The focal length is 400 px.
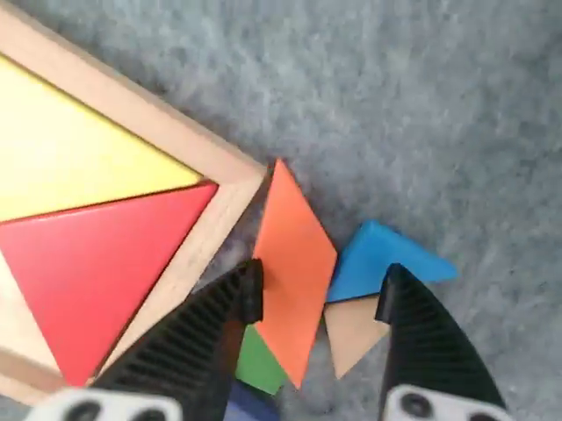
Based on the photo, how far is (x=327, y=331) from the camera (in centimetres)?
14.7

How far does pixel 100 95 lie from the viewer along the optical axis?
0.10 metres

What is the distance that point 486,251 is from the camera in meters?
0.14

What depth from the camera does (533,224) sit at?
0.13 m

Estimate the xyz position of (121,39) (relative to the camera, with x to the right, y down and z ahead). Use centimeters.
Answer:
(-4.1, -4.4, 10.7)

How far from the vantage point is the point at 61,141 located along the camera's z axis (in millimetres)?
110

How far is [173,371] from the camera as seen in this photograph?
8.3cm

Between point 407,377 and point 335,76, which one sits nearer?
point 407,377

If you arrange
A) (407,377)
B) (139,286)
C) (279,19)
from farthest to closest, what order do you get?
(139,286) > (279,19) > (407,377)

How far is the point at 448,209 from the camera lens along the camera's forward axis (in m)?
0.13

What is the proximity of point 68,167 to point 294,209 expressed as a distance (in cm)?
6.5

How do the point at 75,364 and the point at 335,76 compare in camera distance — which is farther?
the point at 75,364

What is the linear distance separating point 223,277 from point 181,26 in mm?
69

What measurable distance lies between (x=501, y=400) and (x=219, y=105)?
0.10 m

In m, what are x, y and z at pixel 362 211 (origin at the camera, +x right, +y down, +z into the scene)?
(0.028, 0.002, 0.128)

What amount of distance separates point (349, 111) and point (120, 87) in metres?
0.06

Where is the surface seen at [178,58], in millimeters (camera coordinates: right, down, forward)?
(-27, -40, 109)

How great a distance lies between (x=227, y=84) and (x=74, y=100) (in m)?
0.04

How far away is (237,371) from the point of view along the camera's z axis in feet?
0.48

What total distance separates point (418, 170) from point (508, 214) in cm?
3.5

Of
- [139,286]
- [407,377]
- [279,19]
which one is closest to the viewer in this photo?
[407,377]

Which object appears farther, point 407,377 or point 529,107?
point 529,107

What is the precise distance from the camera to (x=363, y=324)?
0.14 meters
